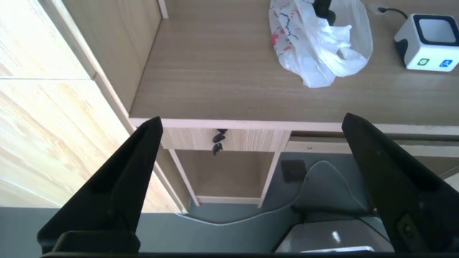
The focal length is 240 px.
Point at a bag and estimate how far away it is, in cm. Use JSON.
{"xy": [324, 51], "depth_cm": 40.3}
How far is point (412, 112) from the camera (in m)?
0.446
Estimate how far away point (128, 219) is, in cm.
9.2
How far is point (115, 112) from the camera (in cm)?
40.2
